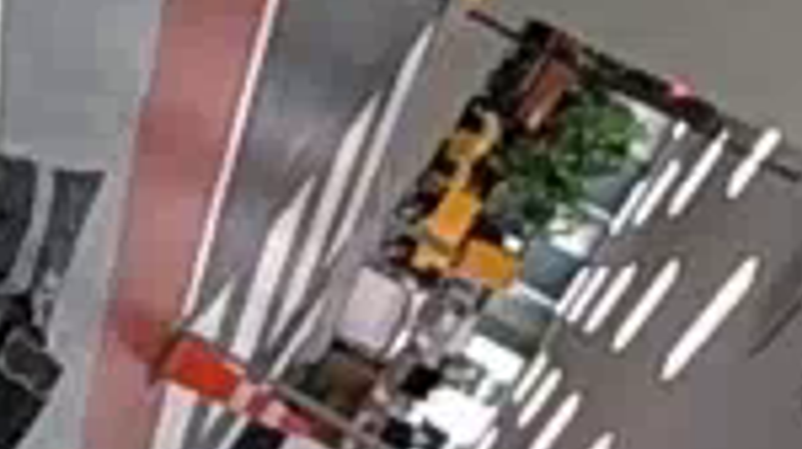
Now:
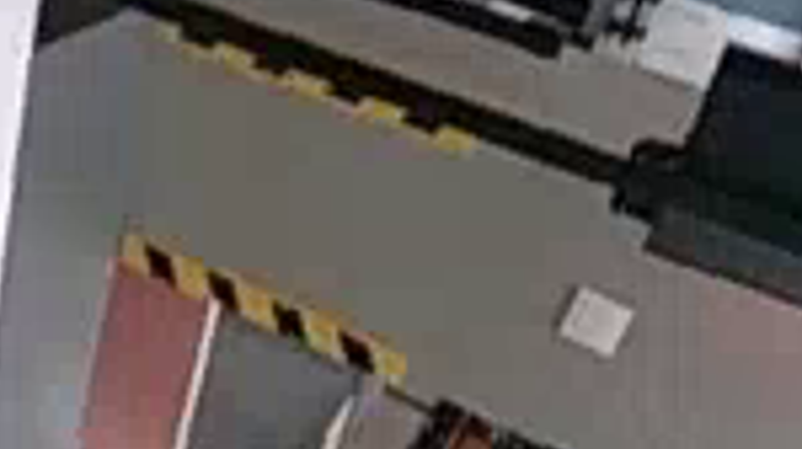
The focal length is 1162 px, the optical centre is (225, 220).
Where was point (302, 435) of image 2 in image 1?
[380, 58]
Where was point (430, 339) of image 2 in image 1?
out of view
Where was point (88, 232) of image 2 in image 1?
out of view
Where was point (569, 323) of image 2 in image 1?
out of view
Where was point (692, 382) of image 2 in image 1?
out of view
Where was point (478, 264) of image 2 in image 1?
out of view
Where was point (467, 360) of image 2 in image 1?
out of view
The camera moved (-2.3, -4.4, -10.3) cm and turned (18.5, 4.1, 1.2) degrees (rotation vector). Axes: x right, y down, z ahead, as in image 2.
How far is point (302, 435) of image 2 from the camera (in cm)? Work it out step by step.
Match in image 1: (380, 58)
Lens distortion: small
Without the rotation = (380, 58) rotated by (-18.5, -4.1, -1.2) degrees = (297, 434)
Disparity in x = 297 - 302 = -5 px, too small to triangulate
Depth ~ 614.8 cm
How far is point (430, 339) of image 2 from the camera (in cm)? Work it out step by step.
Match in image 1: out of view, so can't triangulate
Depth ~ 274.5 cm
